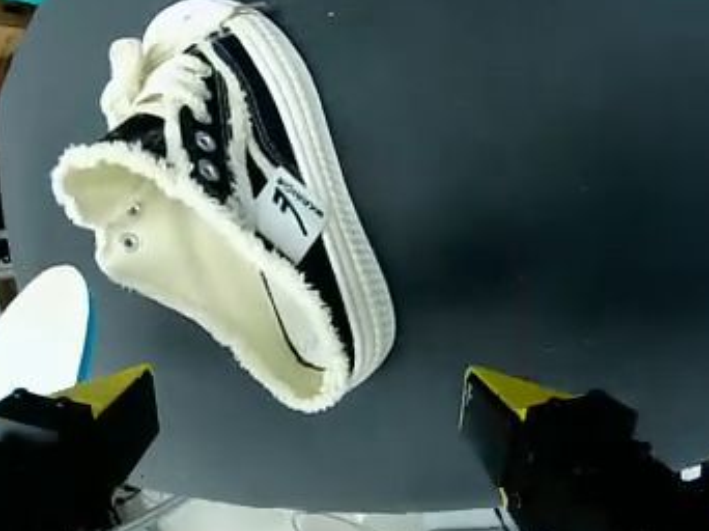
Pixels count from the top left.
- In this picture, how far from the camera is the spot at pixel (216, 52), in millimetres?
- 204 mm
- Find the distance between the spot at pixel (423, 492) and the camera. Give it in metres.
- 0.245 m
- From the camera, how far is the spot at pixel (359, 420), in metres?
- 0.258 m
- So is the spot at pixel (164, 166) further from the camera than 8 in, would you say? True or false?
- false
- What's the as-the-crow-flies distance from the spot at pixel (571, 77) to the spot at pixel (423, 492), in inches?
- 9.5 in
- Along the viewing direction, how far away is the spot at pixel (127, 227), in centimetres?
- 20.4 cm
